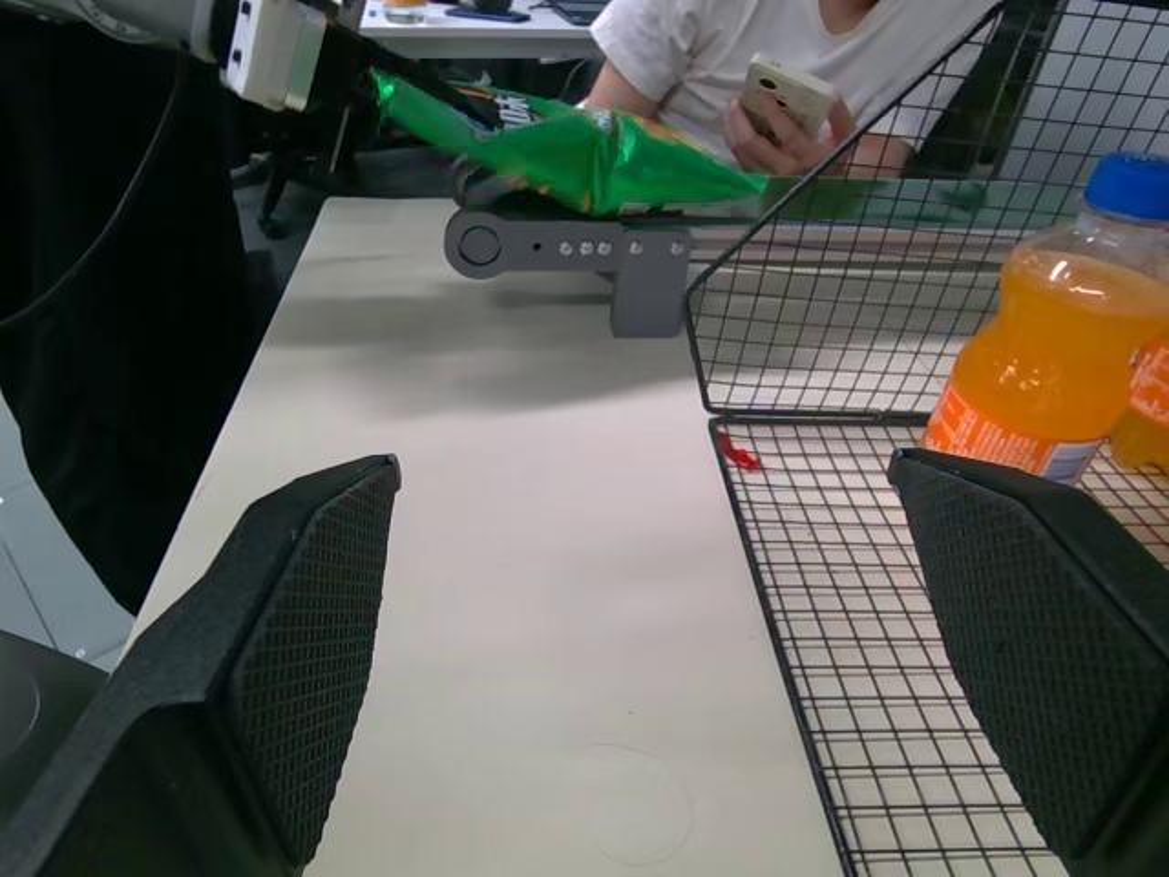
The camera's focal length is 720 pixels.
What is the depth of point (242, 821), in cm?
6.2
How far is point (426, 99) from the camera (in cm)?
35.2
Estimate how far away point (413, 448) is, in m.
0.343
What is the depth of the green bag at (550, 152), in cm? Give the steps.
Actual size ≈ 19.9 cm
Edges: (399, 124), (761, 193)
Size in the image = sqrt((761 - 399)^2 + (193 - 124)^2) = 369 px
Depth = focal length * actual size / size in the image = 720 * 19.9 / 369 = 38.8 cm
